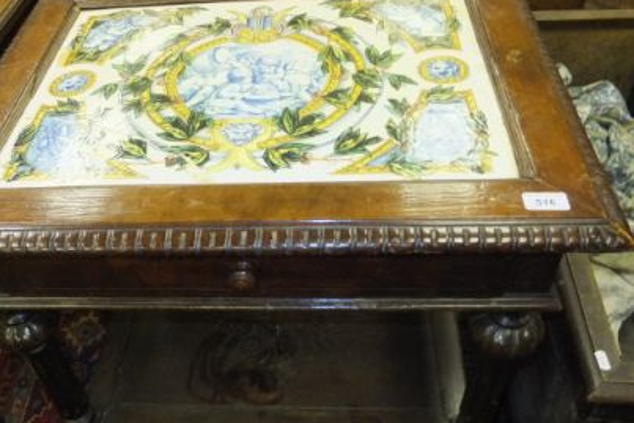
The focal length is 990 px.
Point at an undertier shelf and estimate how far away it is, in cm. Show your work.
Pixel: (279, 378)
Edges: (93, 378), (461, 378)
Apparent span = 461 - 93 = 368 px
Actual span ≈ 53.1 cm
Distance from the camera = focal length · actual span / apparent span = 990 · 53.1 / 368 = 142.9 cm
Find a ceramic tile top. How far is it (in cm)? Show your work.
Pixel: (263, 96)
Edges: (22, 115), (490, 82)
Apparent span = √((490 - 22)² + (115 - 82)²) = 469 px
Actual span ≈ 53.8 cm
Distance from the camera = focal length · actual span / apparent span = 990 · 53.8 / 469 = 113.6 cm
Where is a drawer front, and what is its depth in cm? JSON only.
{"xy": [265, 274], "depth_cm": 104.2}
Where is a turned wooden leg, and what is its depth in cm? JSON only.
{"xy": [486, 389], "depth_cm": 116.6}
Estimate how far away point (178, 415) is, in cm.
139.1
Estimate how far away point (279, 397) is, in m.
1.405
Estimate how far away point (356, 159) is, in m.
1.047
